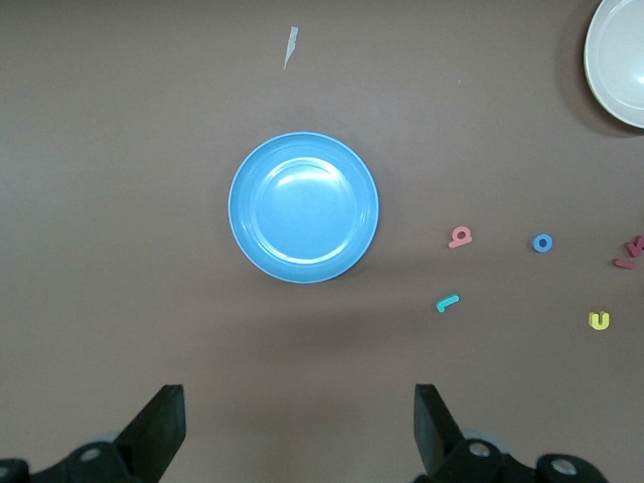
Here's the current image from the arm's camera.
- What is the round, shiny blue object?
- A blue plate.
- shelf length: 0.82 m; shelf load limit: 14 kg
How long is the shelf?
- The shelf is 0.82 m long.
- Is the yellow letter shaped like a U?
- Yes, the yellow letter looks like a U.
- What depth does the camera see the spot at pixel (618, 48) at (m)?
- 0.483 m
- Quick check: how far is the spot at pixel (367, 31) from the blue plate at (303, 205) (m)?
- 0.239 m
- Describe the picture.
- A blue plate, part of a white dish and several small colourful letter shapes lie on a grey-brown surface, with two dark gripper fingers at the bottom edge.
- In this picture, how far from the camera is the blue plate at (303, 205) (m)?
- 0.530 m
